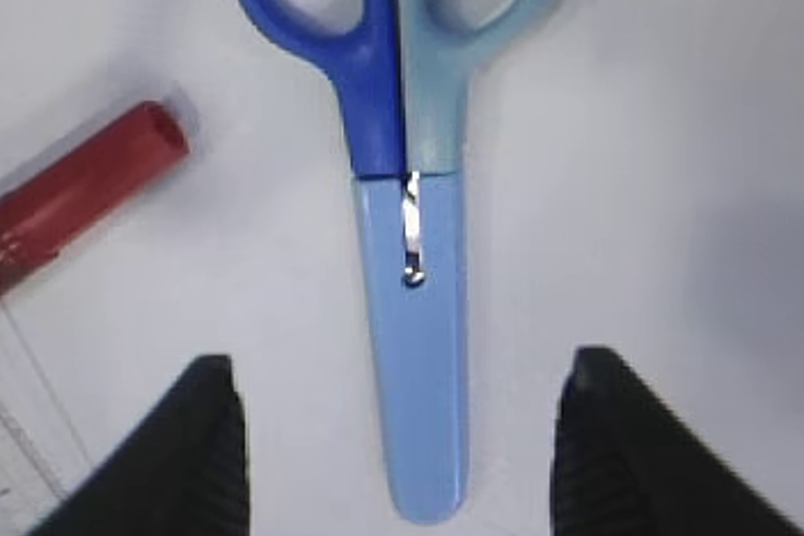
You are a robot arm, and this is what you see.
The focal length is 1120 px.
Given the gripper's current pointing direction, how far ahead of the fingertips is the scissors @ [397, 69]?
Close to 3.0 inches.
